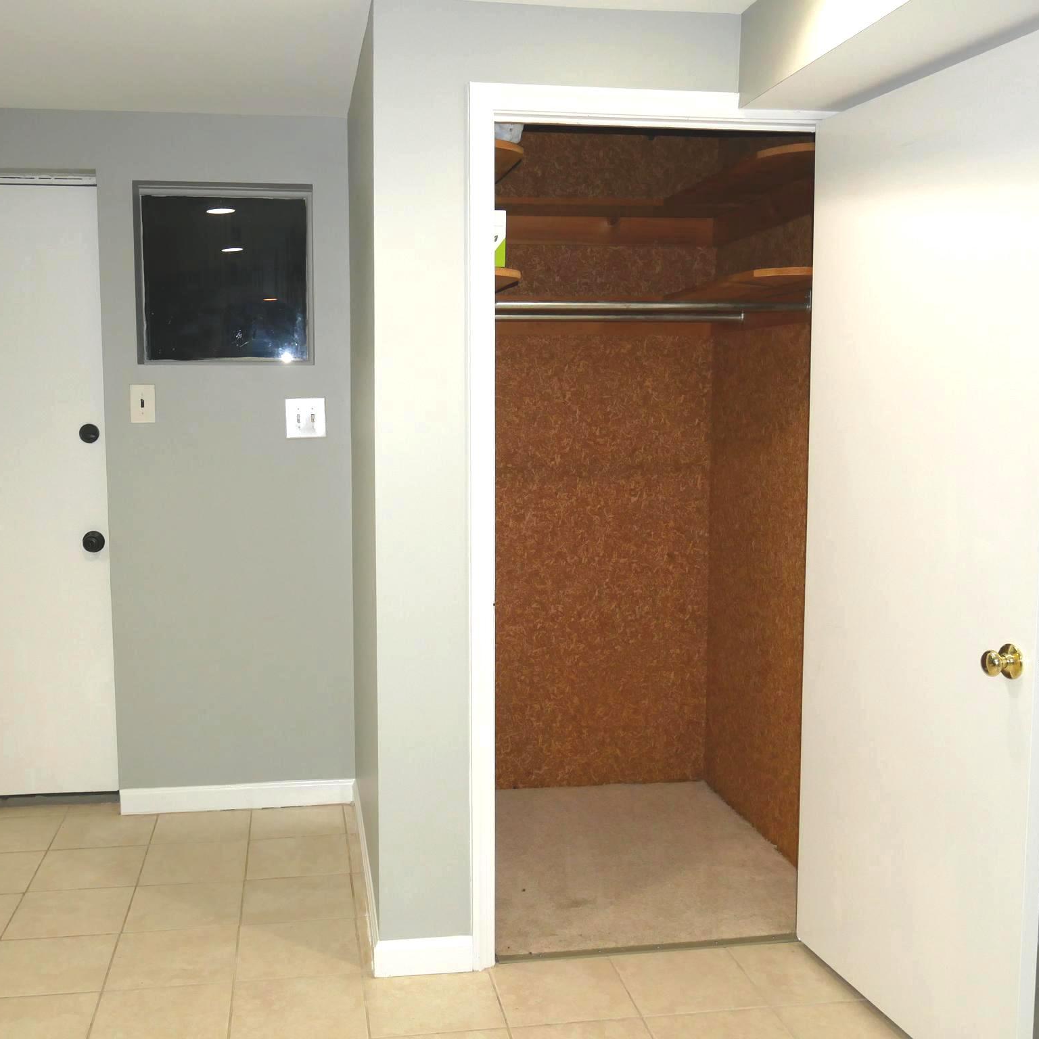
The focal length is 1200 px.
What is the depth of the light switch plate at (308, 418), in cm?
395.2
